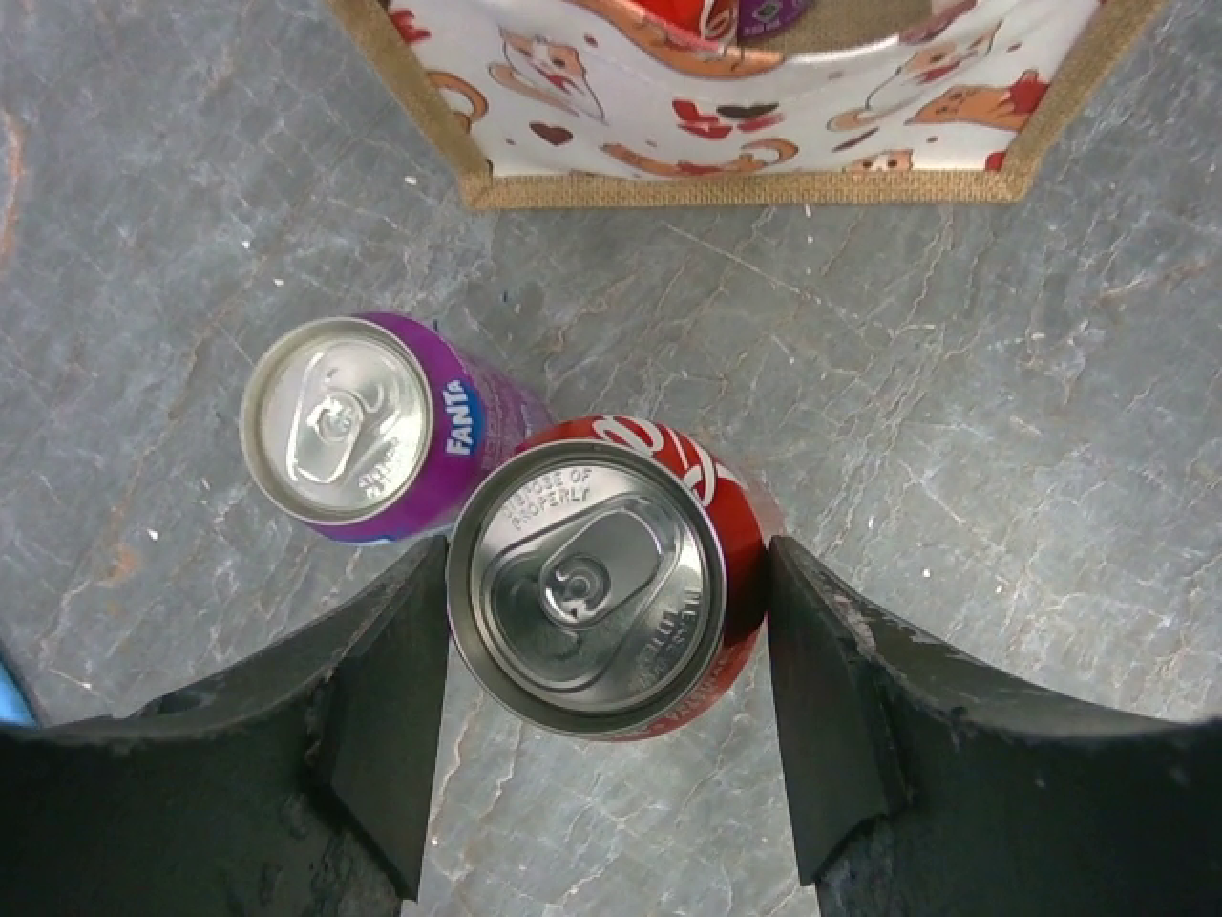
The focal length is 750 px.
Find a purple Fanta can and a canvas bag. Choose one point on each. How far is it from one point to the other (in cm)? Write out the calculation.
Purple Fanta can: at (375, 425), depth ≈ 19.1 cm
Canvas bag: at (707, 125), depth ≈ 20.3 cm
Offset across the image ≈ 12.0 cm
Depth offset = 20.3 − 19.1 = 1.2 cm
Straight-line distance = √(offset across the image² + depth offset²) = √(12.0² + 1.2²) = 12.1 cm
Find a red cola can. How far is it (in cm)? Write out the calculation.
Position in the image: (608, 564)
Edges: (452, 546), (765, 608)
Size in the image = √((765 − 452)² + (608 − 546)²) = 319 px
Actual size ≈ 6.1 cm
Distance = focal length × actual size ÷ size in the image = 750 × 6.1 ÷ 319 = 14.3 cm
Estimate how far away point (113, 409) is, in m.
0.330
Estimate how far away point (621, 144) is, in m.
0.245
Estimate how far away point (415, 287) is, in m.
0.313
